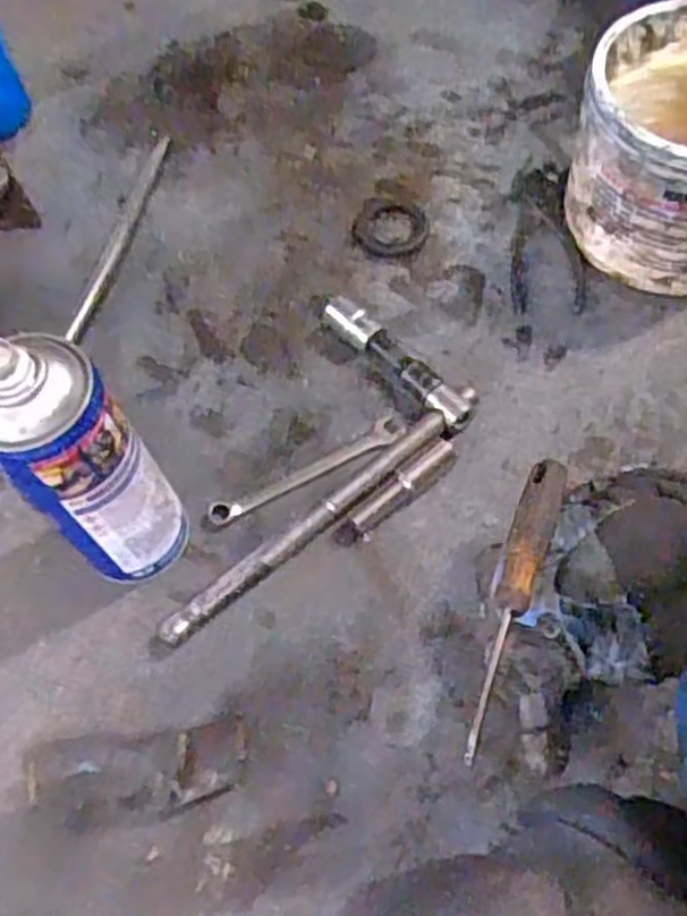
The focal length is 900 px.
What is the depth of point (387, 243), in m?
0.69
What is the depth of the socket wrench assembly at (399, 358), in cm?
62.2
